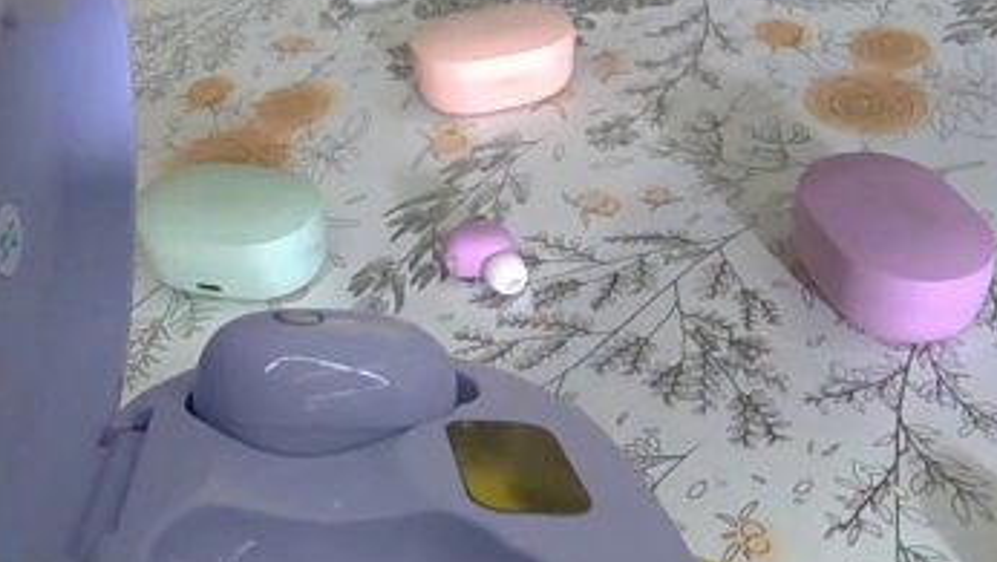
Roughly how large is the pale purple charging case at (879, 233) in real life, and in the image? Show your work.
Physical size: about 5.7 cm
Edges: (813, 167), (970, 324)
Size in the image = sqrt((970 - 813)^2 + (324 - 167)^2) = 222 px
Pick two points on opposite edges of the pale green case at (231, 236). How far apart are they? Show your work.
Physical size: about 4.2 cm
Edges: (231, 165), (231, 298)
Size in the image = 298 - 165 = 133 px
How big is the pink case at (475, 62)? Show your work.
Physical size: about 5.8 cm
Edges: (414, 75), (576, 42)
Size in the image = sqrt((576 - 414)^2 + (75 - 42)^2) = 165 px
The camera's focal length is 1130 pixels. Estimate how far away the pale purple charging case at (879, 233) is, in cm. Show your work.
Depth = focal length * physical size / size in the image = 1130 * 5.7 / 222 = 29.0 cm
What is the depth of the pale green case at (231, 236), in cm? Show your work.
Depth = focal length * physical size / size in the image = 1130 * 4.2 / 133 = 35.7 cm
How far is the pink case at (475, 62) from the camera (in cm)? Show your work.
Depth = focal length * physical size / size in the image = 1130 * 5.8 / 165 = 39.7 cm
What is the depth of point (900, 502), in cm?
25.0
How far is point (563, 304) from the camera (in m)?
0.32
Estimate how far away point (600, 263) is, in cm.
33.0
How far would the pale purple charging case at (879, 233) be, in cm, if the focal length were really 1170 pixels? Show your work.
Depth = focal length * physical size / size in the image = 1170 * 5.7 / 222 = 30.0 cm
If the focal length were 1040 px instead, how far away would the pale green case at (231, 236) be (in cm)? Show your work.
Depth = focal length * physical size / size in the image = 1040 * 4.2 / 133 = 32.8 cm
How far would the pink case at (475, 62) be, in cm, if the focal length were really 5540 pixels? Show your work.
Depth = focal length * physical size / size in the image = 5540 * 5.8 / 165 = 194.7 cm
